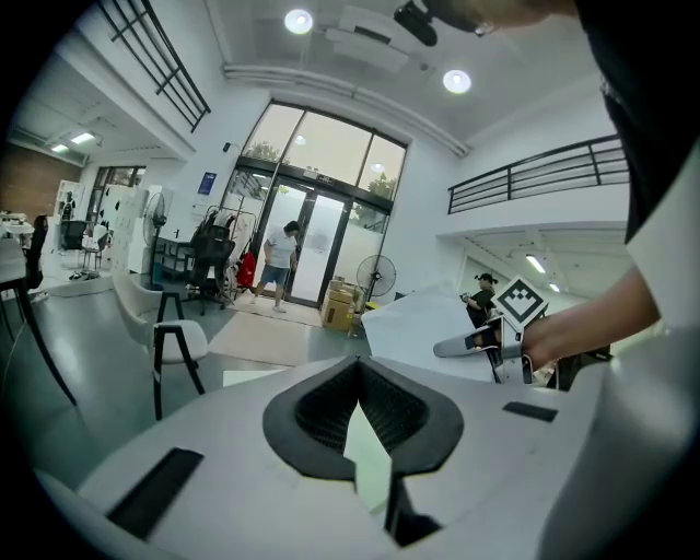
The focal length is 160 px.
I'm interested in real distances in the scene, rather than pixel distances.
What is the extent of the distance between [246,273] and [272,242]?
746 millimetres

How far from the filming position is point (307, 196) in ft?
9.972

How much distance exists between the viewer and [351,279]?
344.6cm

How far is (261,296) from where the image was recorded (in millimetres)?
2971

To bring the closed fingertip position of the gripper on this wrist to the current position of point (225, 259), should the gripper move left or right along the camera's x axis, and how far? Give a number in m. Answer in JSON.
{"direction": "left", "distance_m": 1.682}

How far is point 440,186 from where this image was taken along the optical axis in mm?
3444

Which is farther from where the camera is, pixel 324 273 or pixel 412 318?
pixel 324 273

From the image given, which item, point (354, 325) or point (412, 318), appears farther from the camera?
point (354, 325)

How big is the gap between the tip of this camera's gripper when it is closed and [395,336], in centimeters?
21.4

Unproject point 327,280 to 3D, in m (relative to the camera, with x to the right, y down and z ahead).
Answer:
(-0.549, 0.065, 3.324)

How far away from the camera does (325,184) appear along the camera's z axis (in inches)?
118.70

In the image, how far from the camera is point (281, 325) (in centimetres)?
218.1

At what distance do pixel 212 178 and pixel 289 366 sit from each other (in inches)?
135.60

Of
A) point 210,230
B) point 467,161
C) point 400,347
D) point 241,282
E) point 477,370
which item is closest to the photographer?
point 477,370

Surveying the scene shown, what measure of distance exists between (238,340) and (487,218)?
13.490ft

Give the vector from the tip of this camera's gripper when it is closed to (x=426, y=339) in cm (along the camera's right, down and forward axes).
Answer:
(12.5, 6.3, 17.4)

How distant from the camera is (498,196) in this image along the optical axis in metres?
2.284

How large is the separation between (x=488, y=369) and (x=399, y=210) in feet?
11.789

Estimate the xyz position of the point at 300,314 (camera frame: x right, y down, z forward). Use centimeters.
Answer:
(-95.5, 65.4, 278.5)

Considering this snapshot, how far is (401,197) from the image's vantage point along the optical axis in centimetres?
330.6

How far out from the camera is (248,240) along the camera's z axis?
2.574 metres

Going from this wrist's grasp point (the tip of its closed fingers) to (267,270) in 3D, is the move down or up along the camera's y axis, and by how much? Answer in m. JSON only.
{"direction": "up", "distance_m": 0.164}

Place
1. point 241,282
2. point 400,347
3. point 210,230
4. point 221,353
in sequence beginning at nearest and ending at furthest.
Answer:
point 400,347 < point 221,353 < point 210,230 < point 241,282

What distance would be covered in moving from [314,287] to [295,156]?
2.745m

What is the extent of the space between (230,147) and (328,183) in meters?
2.120

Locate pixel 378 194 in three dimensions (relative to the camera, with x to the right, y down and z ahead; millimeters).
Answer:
(539, -1845, 3410)
